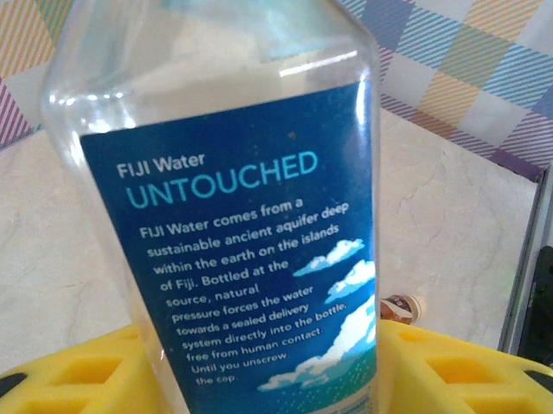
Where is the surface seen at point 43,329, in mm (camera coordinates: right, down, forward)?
(-249, 131, 356)

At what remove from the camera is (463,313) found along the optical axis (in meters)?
0.429

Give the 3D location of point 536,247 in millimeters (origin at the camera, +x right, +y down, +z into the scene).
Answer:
(388, 61, 510)

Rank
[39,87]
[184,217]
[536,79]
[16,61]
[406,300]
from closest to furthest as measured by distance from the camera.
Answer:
[184,217]
[406,300]
[16,61]
[39,87]
[536,79]

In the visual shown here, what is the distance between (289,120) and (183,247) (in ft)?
0.078

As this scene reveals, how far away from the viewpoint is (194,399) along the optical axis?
6.3 centimetres

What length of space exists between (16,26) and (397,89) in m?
0.660

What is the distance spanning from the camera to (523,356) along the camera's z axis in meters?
0.395

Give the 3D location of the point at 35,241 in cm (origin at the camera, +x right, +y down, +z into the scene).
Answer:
(-30.0, 4.3, 41.5)

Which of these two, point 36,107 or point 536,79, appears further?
point 536,79

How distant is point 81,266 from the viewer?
0.404 m

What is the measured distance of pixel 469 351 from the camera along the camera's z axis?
0.071 m

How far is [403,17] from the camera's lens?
62.6 centimetres

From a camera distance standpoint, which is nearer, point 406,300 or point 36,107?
point 406,300

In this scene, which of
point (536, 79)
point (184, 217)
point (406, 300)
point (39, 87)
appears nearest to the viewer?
point (184, 217)

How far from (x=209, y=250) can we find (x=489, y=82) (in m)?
0.722

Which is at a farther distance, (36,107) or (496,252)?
(36,107)

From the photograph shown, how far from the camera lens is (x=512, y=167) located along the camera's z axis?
67.8 centimetres

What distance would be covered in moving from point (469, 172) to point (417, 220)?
16.9 centimetres

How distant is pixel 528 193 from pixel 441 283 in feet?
0.904

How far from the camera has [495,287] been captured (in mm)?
458

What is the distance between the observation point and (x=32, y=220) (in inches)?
17.03

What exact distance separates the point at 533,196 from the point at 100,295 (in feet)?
2.218
